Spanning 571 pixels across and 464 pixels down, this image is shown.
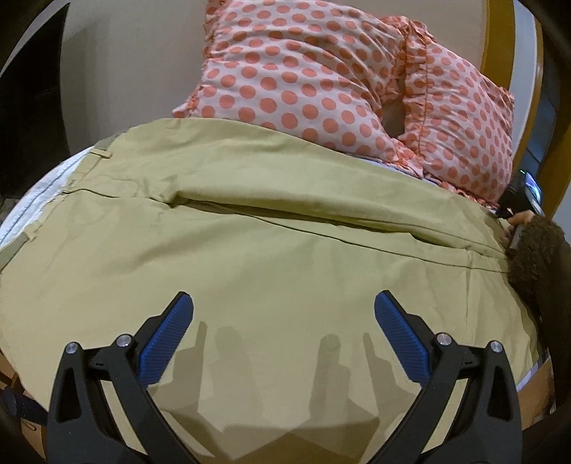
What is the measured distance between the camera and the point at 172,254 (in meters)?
0.154

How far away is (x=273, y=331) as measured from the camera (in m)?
0.128

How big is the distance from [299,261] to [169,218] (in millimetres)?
119

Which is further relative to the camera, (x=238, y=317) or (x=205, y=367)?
(x=238, y=317)

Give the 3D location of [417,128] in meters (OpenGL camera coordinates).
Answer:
(0.312, 0.250, -0.397)

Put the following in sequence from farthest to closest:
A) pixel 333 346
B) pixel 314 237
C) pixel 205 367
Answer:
pixel 314 237, pixel 333 346, pixel 205 367

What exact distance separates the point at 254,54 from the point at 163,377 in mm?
467

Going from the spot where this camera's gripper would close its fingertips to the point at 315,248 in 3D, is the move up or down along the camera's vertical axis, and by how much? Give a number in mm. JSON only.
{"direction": "up", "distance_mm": 23}

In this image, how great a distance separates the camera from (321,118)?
0.339 m

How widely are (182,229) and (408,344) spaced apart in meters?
0.176

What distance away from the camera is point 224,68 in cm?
30.4

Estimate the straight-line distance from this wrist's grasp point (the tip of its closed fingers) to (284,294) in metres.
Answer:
0.021

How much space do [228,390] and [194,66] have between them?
0.631m

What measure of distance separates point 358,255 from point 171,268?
0.513ft

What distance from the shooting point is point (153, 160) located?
0.268m

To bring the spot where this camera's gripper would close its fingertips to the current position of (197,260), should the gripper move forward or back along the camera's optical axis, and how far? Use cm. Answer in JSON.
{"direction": "forward", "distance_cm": 2.6}

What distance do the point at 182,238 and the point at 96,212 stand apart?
115 millimetres

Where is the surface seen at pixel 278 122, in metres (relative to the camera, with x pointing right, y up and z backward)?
(-0.008, 0.189, -0.333)

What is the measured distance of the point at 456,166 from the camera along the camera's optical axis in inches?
13.93

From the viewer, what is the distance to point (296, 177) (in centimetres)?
25.3

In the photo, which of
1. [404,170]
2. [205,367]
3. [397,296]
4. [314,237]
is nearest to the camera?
[205,367]

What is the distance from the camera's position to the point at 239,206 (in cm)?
20.9

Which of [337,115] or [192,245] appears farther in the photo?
[337,115]

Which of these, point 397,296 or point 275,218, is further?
point 275,218

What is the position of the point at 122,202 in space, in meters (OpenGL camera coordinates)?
(-0.166, 0.033, -0.179)

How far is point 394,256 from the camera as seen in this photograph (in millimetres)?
194

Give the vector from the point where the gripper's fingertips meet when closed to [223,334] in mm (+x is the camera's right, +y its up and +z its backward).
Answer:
(-36, -25, 11)
